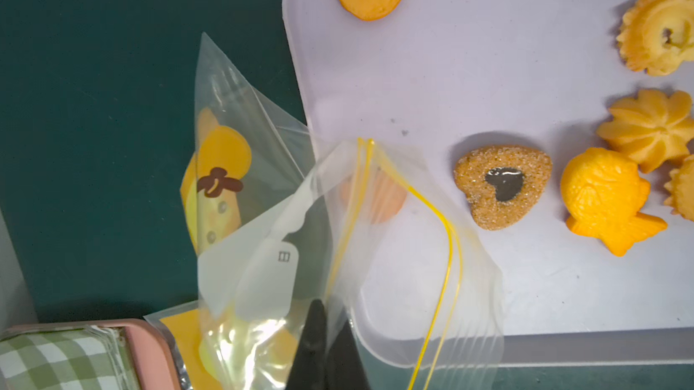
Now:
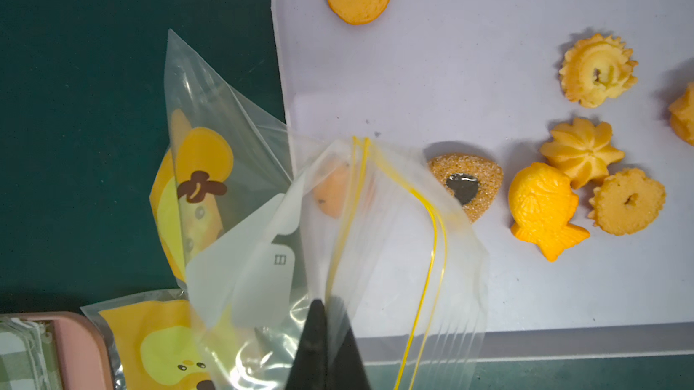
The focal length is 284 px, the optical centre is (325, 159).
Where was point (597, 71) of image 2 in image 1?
[668, 31]
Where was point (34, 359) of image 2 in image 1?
[113, 359]
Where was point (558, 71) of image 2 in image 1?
[615, 38]
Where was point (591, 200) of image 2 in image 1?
[667, 185]
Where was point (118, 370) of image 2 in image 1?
[182, 369]
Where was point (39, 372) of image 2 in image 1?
[118, 370]
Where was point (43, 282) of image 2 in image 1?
[113, 293]
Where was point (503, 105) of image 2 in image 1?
[547, 86]
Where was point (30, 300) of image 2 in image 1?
[105, 309]
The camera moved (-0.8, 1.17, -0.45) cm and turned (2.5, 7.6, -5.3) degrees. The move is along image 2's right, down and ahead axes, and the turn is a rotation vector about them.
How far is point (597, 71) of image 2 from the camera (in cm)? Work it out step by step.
In image 1: (668, 31)
Lens distortion: small, but non-square pixels can throw off triangulation
Depth ≈ 17.4 cm
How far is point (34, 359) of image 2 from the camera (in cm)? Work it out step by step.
In image 1: (113, 359)
Lens distortion: small, but non-square pixels can throw off triangulation
Depth ≈ 23.2 cm
